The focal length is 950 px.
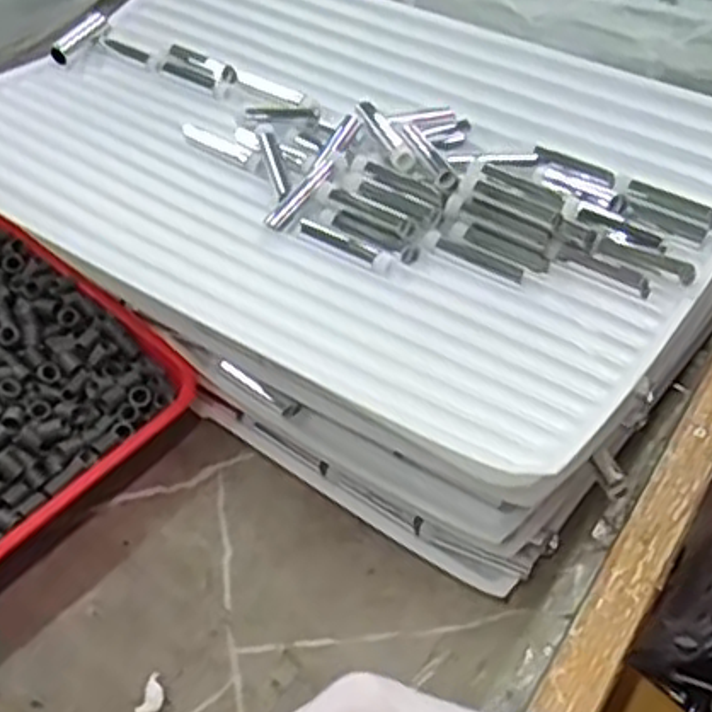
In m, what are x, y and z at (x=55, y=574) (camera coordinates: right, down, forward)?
(-0.159, 0.116, 0.515)

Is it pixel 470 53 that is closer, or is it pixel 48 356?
pixel 48 356

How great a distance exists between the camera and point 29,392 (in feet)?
1.825

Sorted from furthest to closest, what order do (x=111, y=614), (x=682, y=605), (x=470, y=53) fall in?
1. (x=682, y=605)
2. (x=470, y=53)
3. (x=111, y=614)

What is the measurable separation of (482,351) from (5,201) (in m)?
0.297

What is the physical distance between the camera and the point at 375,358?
0.473 m

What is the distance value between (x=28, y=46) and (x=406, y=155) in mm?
517

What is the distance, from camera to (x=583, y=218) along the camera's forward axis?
1.780 feet

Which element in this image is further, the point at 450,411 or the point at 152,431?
the point at 152,431

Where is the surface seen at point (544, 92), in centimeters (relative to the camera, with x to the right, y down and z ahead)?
(12.6, -17.6, 62.4)

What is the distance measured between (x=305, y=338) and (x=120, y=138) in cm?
24.2

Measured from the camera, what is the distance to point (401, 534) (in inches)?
20.25

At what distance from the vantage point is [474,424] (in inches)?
17.12

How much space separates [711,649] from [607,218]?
1.431 ft

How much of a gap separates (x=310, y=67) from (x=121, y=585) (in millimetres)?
382

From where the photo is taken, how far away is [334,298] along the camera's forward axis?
20.20 inches

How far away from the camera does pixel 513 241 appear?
536 millimetres

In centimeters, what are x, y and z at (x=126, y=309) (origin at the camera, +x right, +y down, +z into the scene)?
(-14.0, -2.9, 58.9)

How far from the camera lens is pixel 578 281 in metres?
0.525

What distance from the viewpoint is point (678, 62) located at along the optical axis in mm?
680

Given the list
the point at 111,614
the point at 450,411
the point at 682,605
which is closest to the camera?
the point at 450,411

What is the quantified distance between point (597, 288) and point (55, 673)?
1.131ft

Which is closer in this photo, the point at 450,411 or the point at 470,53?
the point at 450,411
